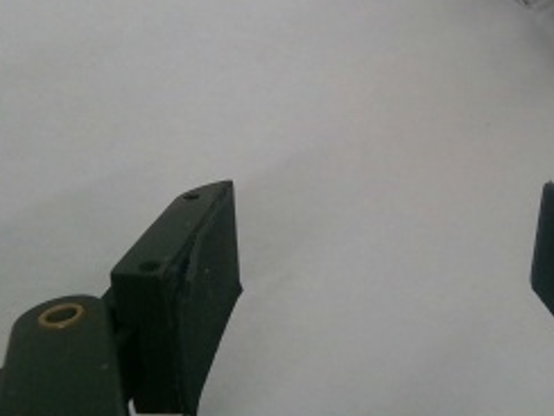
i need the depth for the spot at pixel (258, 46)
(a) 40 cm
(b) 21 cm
b
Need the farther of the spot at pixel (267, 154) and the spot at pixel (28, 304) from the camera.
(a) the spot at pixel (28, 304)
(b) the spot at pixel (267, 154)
b
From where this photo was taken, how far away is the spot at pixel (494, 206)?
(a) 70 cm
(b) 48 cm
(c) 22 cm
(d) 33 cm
c
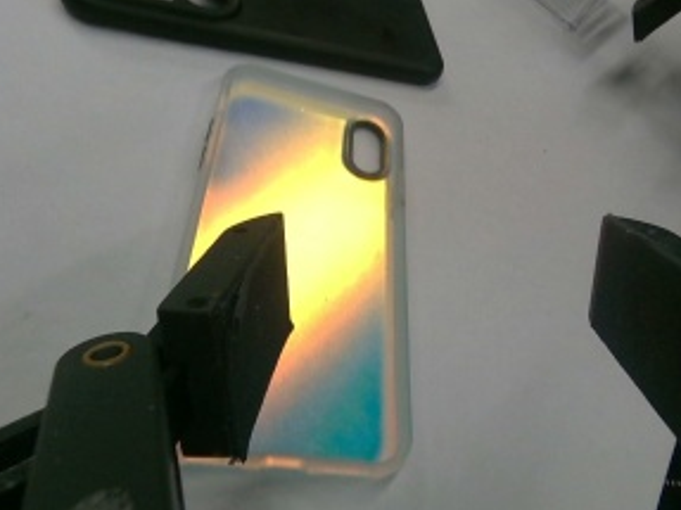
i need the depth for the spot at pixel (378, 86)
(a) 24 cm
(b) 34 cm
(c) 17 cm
a
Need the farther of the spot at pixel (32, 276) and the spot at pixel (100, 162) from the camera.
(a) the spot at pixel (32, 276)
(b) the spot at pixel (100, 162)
b
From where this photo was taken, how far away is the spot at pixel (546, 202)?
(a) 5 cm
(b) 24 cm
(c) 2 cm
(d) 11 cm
b
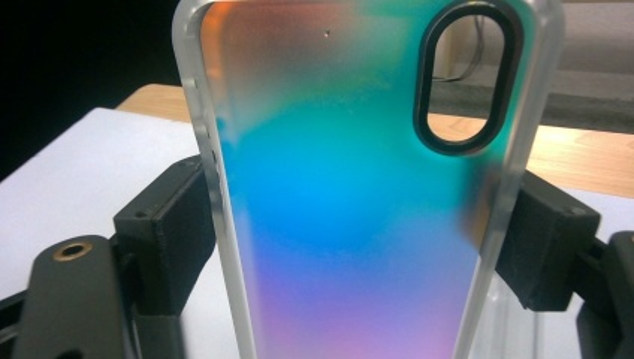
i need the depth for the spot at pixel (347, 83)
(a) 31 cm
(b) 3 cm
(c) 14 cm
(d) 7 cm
d
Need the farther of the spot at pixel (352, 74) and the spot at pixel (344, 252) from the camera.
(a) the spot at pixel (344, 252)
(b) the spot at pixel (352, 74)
a
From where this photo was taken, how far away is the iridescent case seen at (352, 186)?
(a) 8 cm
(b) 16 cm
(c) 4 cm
a
